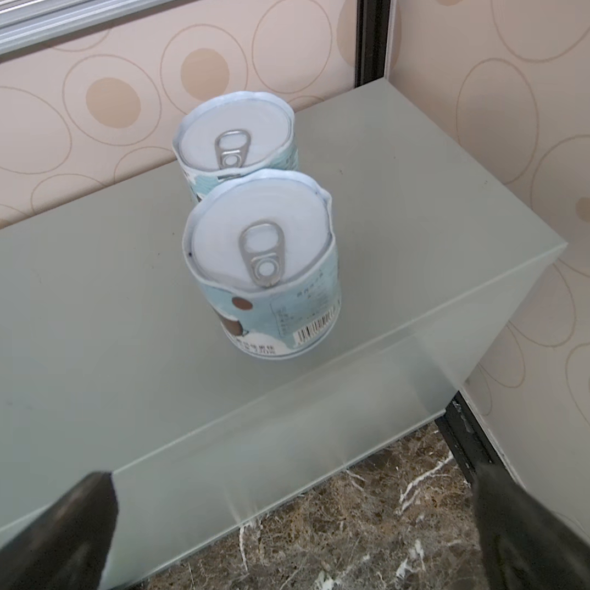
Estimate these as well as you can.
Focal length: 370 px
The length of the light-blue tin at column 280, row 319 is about 4 inches.
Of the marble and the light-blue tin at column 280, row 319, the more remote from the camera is the marble.
